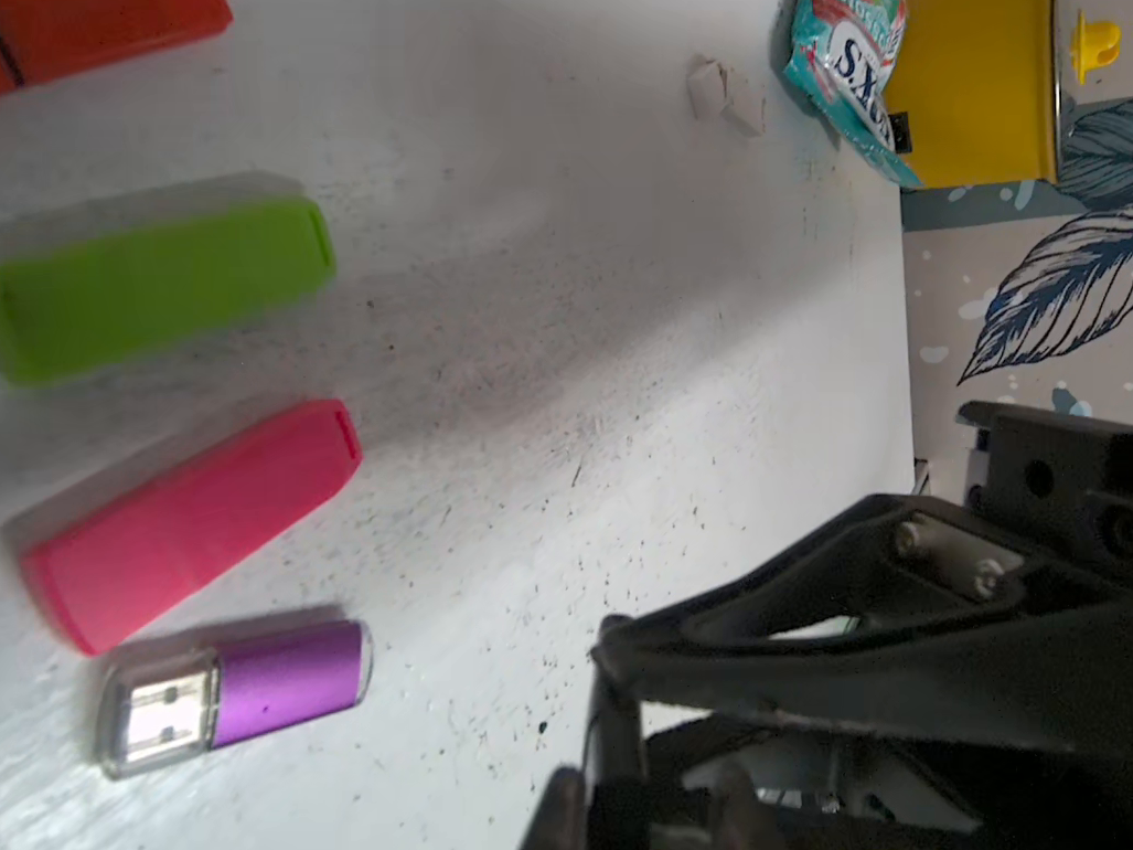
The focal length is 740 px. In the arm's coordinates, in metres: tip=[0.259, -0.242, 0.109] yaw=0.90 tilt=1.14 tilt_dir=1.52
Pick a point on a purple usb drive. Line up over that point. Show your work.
Purple usb drive: at (280, 683)
Spot straight below the gripper: (245, 689)
Gap right in the picture ≈ 0.007 m
Gap up in the picture ≈ -0.001 m
Picture right, in the arm's axes = (cos(yaw), sin(yaw)) = (cos(0.90), sin(0.90)) = (0.622, 0.783)
Picture up, in the arm's axes = (-sin(yaw), cos(yaw)) = (-0.783, 0.622)
Move = gap right × picture right + gap up × picture up = 0.007 × (0.622, 0.783) + (-0.001) × (-0.783, 0.622) = (0.005, 0.005) m
Goal = tip + move = (0.259, -0.242) + (0.005, 0.005) = (0.264, -0.237) m
Length of the move = √(0.005² + 0.005²) = 0.007 m
Lined up to begin with (within 0.02 m)? 0.007 < 0.02, so yes
